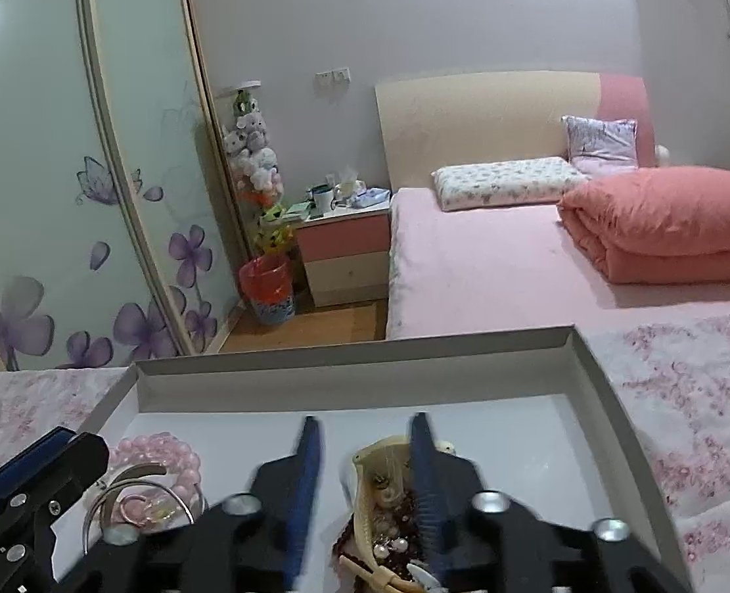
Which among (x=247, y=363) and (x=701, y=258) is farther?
(x=701, y=258)

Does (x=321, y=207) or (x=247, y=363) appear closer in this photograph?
(x=247, y=363)

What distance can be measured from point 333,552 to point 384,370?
0.122 m

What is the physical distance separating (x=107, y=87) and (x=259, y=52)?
3.051ft

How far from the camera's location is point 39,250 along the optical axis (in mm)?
899

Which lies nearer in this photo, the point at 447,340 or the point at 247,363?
the point at 447,340

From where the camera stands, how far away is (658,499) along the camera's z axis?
11.4 cm

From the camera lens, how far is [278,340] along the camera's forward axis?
72.47 inches

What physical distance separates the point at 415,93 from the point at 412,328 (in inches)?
54.64

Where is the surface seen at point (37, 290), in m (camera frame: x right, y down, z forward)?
(-0.935, -0.038, 0.879)

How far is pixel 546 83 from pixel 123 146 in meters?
1.905

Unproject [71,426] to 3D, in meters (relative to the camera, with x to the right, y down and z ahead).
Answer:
(-0.258, 0.108, 0.274)

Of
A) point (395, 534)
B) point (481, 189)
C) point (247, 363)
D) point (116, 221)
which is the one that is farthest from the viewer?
point (481, 189)

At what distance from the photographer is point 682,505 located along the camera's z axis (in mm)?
130

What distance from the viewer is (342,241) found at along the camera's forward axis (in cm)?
185.3

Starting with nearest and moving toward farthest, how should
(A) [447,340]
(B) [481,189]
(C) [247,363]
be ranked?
1. (A) [447,340]
2. (C) [247,363]
3. (B) [481,189]

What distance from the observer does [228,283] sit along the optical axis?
205.6 cm

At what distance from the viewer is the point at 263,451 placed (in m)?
0.225

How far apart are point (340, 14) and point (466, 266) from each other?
150.8 cm

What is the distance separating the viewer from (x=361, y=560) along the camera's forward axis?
13.5cm

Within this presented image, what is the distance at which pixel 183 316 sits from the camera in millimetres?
1598

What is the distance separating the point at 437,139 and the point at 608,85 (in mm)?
992

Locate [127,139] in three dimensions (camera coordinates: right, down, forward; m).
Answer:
(-0.907, -0.622, 1.286)
